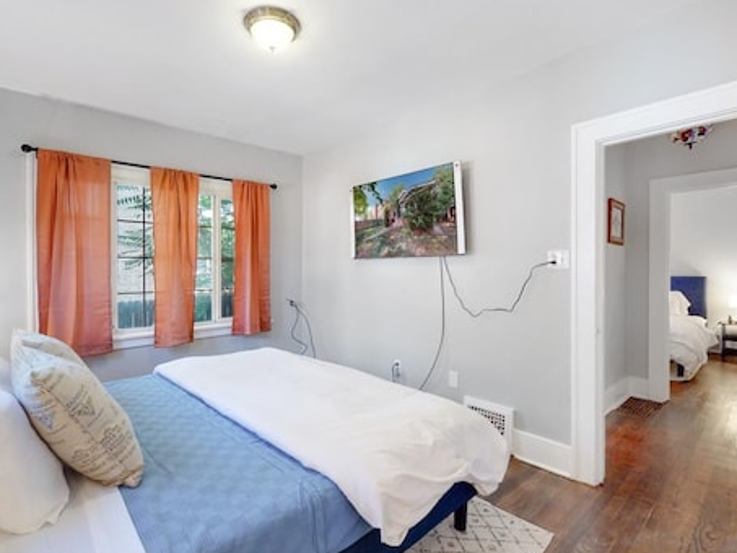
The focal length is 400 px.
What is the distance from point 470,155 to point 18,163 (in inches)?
126

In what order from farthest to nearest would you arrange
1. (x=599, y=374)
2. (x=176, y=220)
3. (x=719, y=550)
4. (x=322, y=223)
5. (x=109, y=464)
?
(x=322, y=223), (x=176, y=220), (x=599, y=374), (x=719, y=550), (x=109, y=464)

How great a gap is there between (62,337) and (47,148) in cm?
137

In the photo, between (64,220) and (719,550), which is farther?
(64,220)

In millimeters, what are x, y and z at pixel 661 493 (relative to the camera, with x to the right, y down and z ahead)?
(1601, 1192, 2321)

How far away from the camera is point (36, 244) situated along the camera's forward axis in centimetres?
273

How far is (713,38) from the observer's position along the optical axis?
1.96 m

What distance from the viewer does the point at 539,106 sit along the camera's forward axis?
8.45 ft

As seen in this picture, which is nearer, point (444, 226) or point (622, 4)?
point (622, 4)

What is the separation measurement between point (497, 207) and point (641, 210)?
2.00 m

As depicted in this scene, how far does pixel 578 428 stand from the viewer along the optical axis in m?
2.42

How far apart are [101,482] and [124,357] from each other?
7.57ft

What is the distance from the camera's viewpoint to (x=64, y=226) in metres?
2.82

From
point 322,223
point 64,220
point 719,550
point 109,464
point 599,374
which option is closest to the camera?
point 109,464

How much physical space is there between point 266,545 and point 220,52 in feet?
7.92

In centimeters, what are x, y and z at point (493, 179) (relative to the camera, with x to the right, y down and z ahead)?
(85, -67, 280)

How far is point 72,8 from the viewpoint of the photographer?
184 cm

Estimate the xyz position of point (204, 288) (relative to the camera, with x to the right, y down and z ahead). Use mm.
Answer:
(-1542, 111, 3692)

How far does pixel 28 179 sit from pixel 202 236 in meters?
1.31

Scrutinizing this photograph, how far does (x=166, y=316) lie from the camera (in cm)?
334

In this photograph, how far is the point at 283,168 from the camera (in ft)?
13.8

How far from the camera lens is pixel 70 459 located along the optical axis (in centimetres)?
117

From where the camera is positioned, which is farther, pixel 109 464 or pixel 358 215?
pixel 358 215
